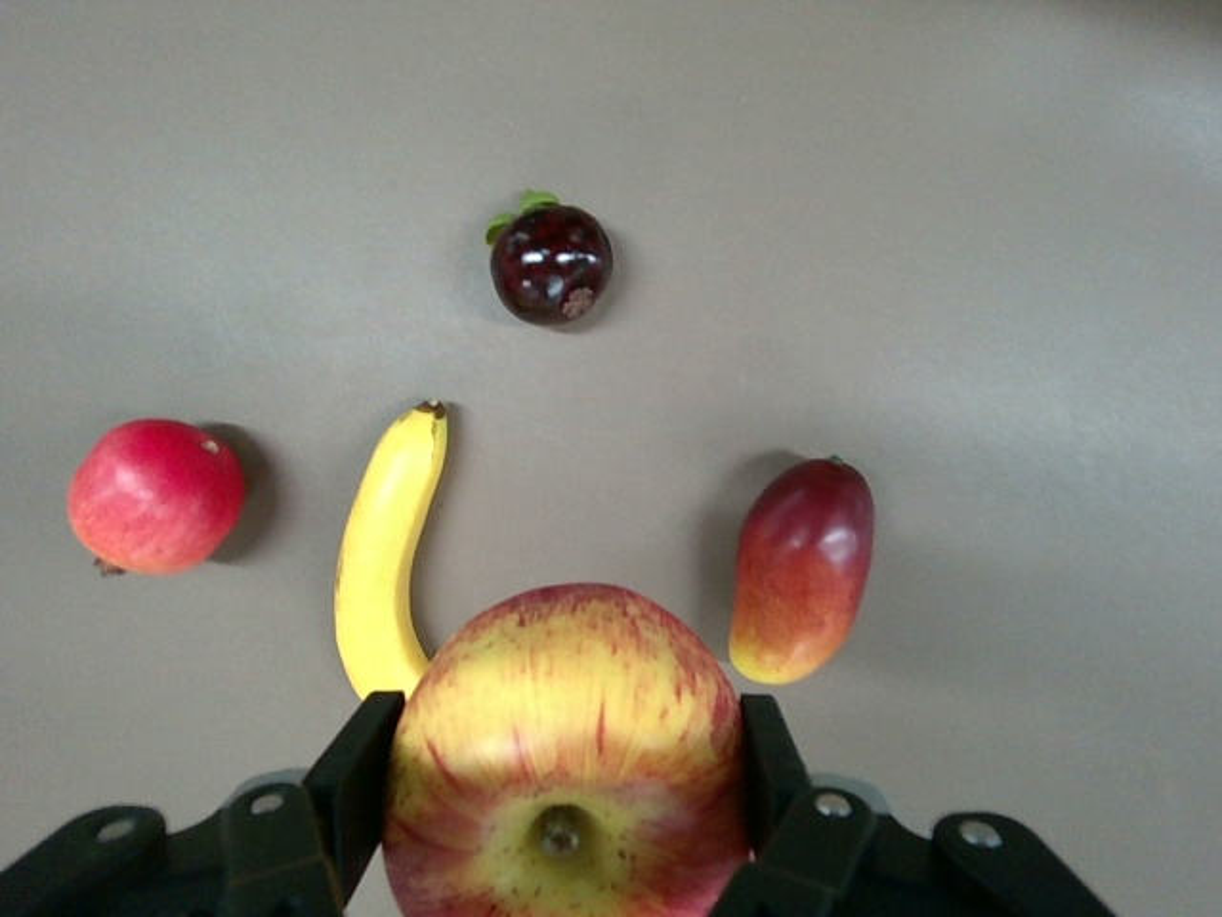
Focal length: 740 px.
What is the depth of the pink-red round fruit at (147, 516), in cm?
35.8
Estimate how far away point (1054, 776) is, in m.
0.427
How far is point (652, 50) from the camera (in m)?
0.385
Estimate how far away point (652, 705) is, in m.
0.125
